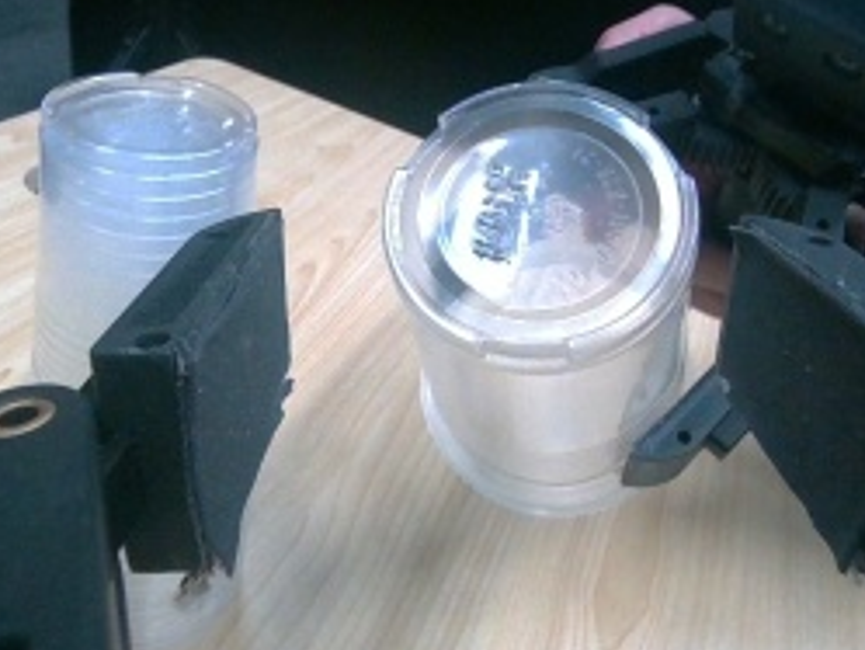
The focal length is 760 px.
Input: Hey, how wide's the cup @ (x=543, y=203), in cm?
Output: To grasp the cup @ (x=543, y=203), the gripper must open about 4 cm.
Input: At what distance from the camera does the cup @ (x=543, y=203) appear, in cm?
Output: From where the picture was taken, the cup @ (x=543, y=203) is about 12 cm away.
